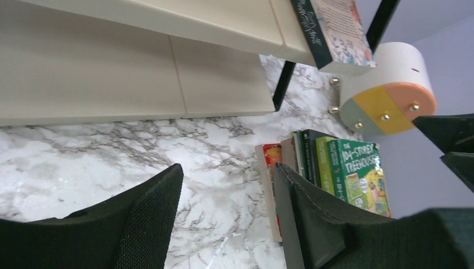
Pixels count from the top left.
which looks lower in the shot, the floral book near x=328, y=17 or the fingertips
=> The fingertips
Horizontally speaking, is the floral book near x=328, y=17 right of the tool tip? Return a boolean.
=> True
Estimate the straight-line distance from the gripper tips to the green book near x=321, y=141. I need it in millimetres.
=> ~321 millimetres
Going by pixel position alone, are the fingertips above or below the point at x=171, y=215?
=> Above
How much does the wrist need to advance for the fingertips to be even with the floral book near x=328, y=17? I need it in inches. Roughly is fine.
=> ~9 inches
